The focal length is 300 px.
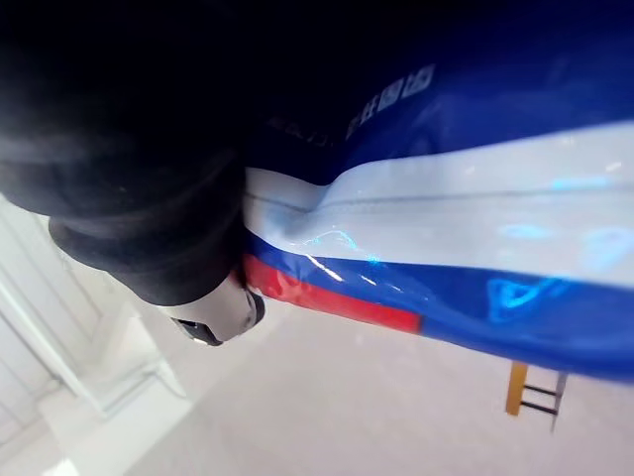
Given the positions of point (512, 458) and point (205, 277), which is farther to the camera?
point (512, 458)

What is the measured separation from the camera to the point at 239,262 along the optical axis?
8.5cm

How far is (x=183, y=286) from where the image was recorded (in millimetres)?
81

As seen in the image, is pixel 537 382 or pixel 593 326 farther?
pixel 537 382

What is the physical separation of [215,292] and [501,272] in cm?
7.1

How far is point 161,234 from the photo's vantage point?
68mm

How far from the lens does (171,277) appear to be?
0.078 meters

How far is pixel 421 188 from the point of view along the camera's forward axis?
49mm

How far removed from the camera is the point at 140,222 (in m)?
0.064

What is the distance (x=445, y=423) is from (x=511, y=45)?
2.287ft

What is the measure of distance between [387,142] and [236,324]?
0.248 feet

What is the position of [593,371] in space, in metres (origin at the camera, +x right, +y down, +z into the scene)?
(0.036, 0.015, 0.038)

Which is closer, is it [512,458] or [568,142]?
[568,142]

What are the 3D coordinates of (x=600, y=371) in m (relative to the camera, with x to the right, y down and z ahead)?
(0.036, 0.015, 0.037)

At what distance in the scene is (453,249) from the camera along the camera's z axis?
45mm

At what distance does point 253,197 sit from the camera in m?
0.083

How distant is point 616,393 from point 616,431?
0.079 metres
